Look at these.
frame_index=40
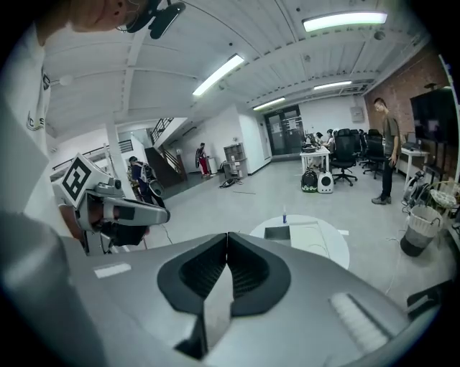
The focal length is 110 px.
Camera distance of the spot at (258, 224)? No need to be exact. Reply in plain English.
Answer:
The depth of the spot at (258, 224) is 5 feet.
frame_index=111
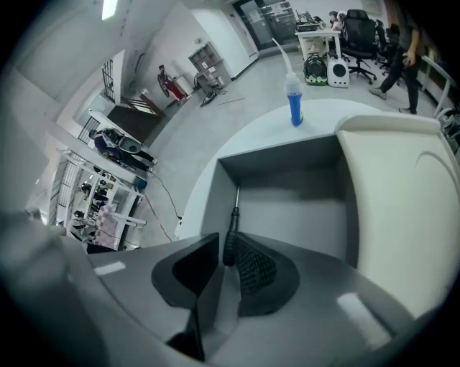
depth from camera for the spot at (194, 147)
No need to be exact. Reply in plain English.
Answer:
From the lens, the spot at (194, 147) is about 5 feet away.
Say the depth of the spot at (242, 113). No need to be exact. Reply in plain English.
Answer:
The spot at (242, 113) lies at roughly 5 feet from the camera.
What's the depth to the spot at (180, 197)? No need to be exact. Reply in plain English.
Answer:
The spot at (180, 197) lies at roughly 4 feet from the camera.
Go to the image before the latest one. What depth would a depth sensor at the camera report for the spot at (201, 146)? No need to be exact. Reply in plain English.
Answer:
The camera sees the spot at (201, 146) at a depth of 15 feet.
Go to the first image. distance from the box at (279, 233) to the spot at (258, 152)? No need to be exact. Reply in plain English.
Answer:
The segment joining the box at (279, 233) and the spot at (258, 152) has a length of 14 feet.
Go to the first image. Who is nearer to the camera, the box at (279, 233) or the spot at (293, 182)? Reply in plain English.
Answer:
Checking the box at (279, 233) against the spot at (293, 182), the one with less depth is the box at (279, 233).
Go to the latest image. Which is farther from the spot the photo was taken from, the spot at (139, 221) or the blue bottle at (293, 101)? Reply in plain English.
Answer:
Given the spot at (139, 221) and the blue bottle at (293, 101), the farther one from the lens is the spot at (139, 221).
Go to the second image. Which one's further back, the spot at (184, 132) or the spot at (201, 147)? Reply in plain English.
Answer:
Comparing the spot at (184, 132) with the spot at (201, 147), the object at greater depth is the spot at (184, 132).
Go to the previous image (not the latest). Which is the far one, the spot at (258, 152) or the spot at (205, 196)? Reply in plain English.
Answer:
Ranking the spot at (258, 152) and the spot at (205, 196) by depth, the farther comes out as the spot at (258, 152).
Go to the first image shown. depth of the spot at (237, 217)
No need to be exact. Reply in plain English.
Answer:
The camera sees the spot at (237, 217) at a depth of 6 feet.
